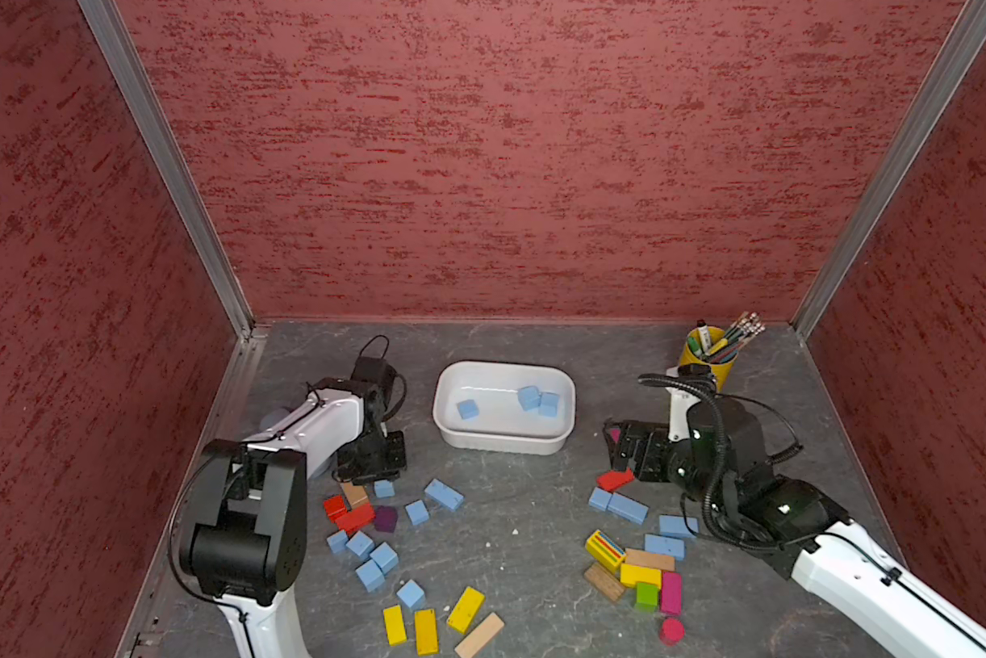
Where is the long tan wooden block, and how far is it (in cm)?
(470, 644), 82.1 cm
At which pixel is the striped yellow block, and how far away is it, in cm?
(601, 547), 89.9 cm
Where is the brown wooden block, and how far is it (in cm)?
(596, 573), 88.6 cm
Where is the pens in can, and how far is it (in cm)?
(722, 348), 101.7 cm
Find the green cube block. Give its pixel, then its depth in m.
(646, 599), 0.846 m
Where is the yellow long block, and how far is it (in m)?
(465, 612), 0.850 m
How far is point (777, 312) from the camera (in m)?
1.244
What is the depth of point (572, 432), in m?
0.992
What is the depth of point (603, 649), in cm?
83.3
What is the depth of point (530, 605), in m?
0.869
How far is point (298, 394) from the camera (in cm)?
111.6
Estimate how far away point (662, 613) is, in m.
0.862
